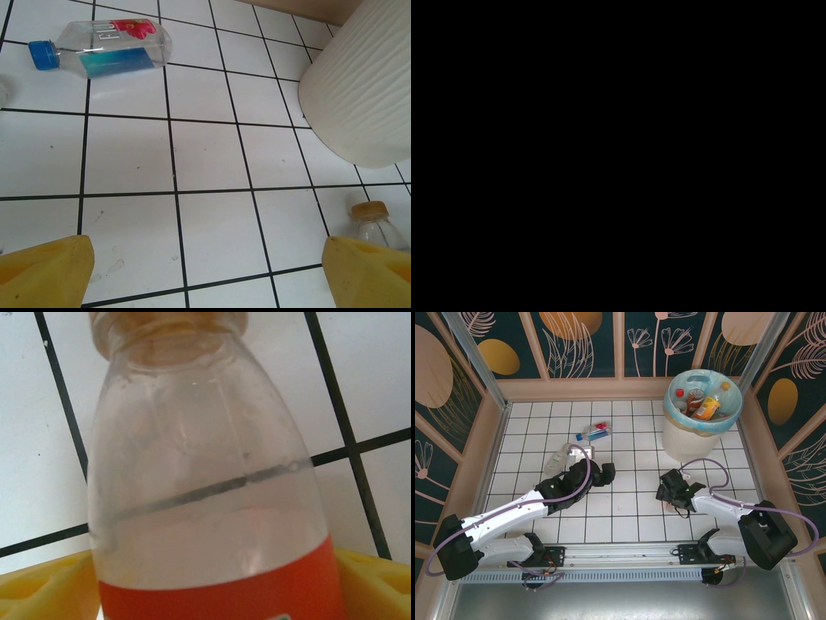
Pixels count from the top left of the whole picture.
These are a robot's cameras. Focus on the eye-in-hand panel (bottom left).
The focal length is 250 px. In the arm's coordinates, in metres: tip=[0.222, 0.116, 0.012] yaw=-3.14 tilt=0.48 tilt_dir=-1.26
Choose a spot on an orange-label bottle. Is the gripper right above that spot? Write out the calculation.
Orange-label bottle: pixel (212, 472)
Going straight down, the gripper lands at: (210, 562)
Offset right in the image ≈ 0.002 m
Offset up in the image ≈ 0.033 m
Image right, in the arm's axes = (cos(yaw), sin(yaw)) = (cos(-3.14), sin(-3.14)) = (-1.000, -0.002)
Image up, in the arm's axes = (-sin(yaw), cos(yaw)) = (0.002, -1.000)
Move = offset right · image right + offset up · image up = 0.002 · (-1.000, -0.002) + 0.033 · (0.002, -1.000) = (-0.002, -0.033) m
Goal = tip + move = (0.222, 0.116) + (-0.002, -0.033) = (0.220, 0.083) m
Length of the move = √((-0.002)² + (-0.033)²) = 0.033 m
Lined up (within 0.02 m)? 0.033 ≥ 0.02, so no
